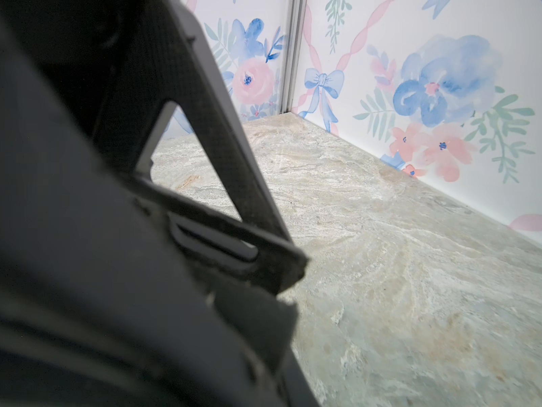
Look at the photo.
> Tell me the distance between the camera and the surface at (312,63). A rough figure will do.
66cm
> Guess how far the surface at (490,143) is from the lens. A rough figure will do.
43cm
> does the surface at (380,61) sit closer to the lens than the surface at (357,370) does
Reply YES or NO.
NO
